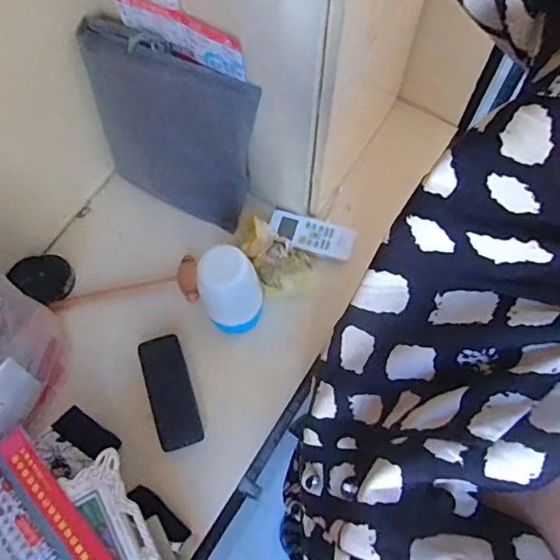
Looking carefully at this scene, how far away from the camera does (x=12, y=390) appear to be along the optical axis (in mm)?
638

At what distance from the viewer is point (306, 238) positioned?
0.80 metres

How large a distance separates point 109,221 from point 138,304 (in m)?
0.19

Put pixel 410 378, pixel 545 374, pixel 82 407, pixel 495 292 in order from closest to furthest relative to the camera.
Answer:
pixel 545 374
pixel 495 292
pixel 410 378
pixel 82 407

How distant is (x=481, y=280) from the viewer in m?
0.21

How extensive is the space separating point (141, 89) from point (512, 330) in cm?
60.0

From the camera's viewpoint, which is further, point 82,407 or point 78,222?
point 78,222

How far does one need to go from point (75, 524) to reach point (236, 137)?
0.50m

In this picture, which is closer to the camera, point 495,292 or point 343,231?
point 495,292

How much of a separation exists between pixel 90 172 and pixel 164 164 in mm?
150

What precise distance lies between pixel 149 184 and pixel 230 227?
140 mm

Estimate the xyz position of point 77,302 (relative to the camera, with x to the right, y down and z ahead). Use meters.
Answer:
(-0.292, 0.032, 0.766)

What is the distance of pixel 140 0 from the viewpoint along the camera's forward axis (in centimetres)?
59.8

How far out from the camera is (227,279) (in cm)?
62.7

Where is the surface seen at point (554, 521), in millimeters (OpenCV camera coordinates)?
(97, 85, 188)

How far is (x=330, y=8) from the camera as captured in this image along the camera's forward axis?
0.49 metres

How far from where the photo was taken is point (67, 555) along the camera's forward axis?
22.86 inches

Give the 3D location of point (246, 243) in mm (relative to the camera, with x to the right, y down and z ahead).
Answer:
(-50, -54, 798)

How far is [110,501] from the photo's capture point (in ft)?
1.90

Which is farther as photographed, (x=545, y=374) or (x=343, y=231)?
(x=343, y=231)

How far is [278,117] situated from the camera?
65.3 cm

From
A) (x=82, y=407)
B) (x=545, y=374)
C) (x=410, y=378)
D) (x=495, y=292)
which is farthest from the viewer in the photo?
(x=82, y=407)

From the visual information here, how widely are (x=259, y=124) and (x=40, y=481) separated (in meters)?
0.49
